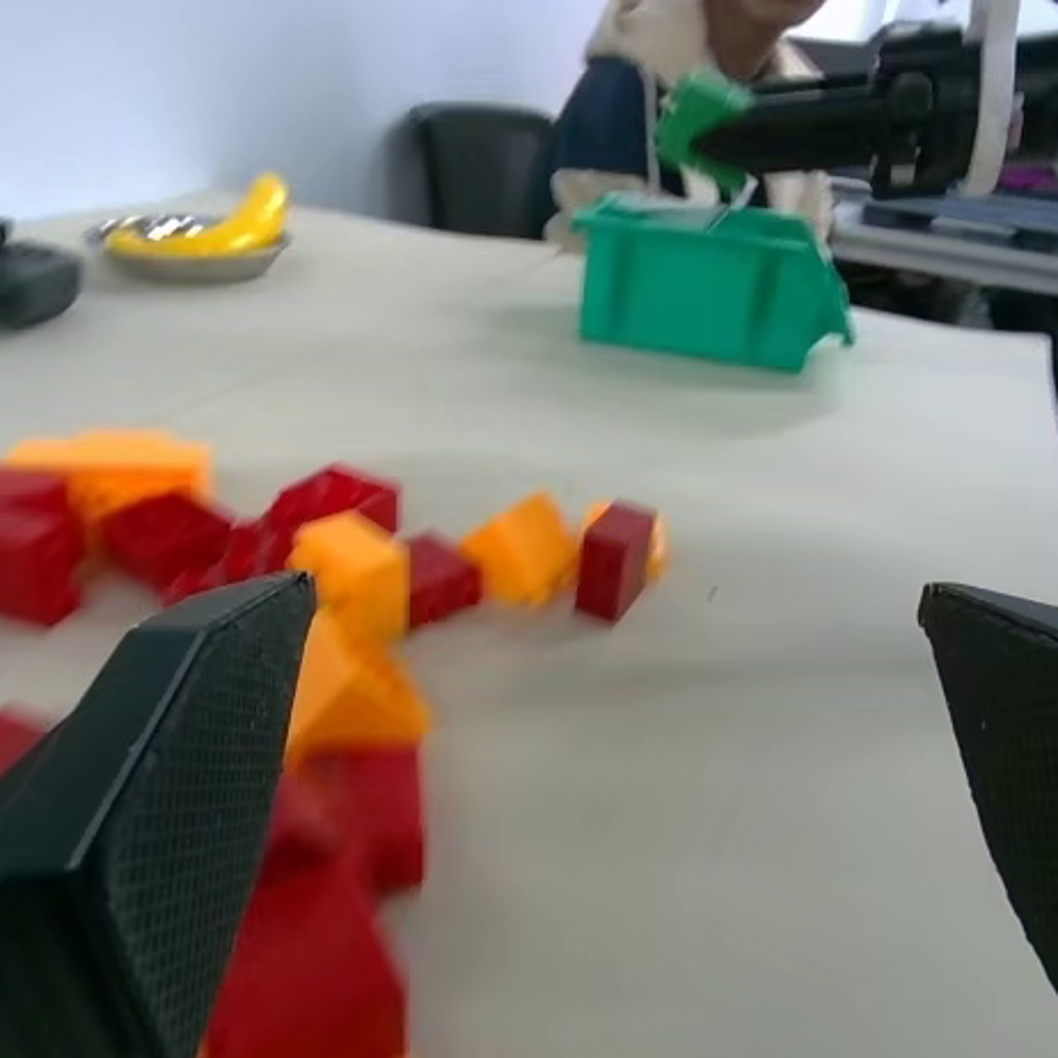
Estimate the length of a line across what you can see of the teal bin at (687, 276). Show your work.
Physical size ≈ 16.3 cm
Endpoints: (587, 260), (847, 302)
Size in the image = √((847 - 587)² + (302 - 260)²) = 263 px
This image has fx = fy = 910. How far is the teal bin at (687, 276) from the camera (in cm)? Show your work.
Distance from the camera = focal length · physical size / size in the image = 910 · 16.3 / 263 = 56.4 cm
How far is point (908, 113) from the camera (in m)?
0.312
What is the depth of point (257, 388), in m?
0.461
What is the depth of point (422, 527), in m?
0.347
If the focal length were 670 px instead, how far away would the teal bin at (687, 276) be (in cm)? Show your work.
Distance from the camera = focal length · physical size / size in the image = 670 · 16.3 / 263 = 41.5 cm
